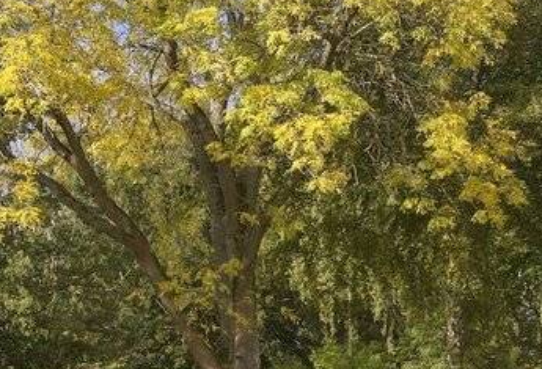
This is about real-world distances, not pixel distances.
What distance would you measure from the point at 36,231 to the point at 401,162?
55.6 feet

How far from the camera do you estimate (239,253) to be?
70.2 ft

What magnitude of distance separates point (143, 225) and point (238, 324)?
11.8 m

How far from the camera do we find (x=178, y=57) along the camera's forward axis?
2030 cm

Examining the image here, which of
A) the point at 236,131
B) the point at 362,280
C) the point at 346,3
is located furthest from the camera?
the point at 362,280

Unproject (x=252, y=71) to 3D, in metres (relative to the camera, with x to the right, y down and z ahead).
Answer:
(-0.25, -1.51, 17.65)

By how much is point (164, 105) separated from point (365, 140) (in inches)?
127

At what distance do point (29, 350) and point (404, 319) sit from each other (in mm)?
10860

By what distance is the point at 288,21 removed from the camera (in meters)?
17.3

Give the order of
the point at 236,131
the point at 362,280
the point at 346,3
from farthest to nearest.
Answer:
the point at 362,280, the point at 236,131, the point at 346,3

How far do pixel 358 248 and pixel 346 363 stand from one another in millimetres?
11811

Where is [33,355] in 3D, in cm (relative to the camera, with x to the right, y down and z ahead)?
(-634, 458, 3535)

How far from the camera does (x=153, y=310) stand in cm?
3684

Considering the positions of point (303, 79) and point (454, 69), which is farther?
point (454, 69)

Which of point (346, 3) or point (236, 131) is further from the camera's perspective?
point (236, 131)

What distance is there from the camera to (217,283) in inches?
802

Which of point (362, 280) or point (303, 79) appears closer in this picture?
point (303, 79)

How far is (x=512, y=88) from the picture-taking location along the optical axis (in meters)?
23.7

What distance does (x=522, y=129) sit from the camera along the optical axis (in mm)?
23062

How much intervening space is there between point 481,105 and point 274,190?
368cm

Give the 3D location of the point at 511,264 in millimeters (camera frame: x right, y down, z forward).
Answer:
(4505, 1491, 25528)

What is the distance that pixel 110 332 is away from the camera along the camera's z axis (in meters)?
35.8

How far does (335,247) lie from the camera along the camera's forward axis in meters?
24.3
